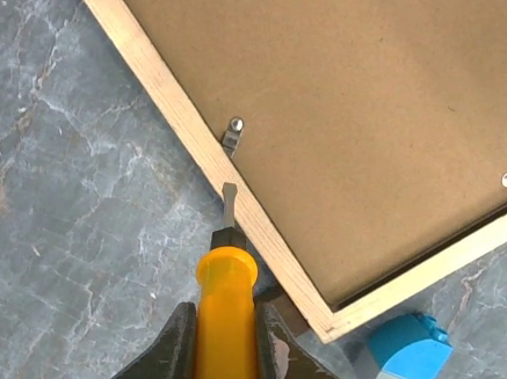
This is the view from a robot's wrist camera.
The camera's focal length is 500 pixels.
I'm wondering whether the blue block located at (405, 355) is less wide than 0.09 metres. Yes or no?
yes

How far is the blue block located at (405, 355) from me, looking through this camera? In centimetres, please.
approximately 28.2 centimetres

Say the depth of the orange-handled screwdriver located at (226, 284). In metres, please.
approximately 0.145 metres

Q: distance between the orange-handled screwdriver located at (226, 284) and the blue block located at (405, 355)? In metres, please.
approximately 0.176 metres

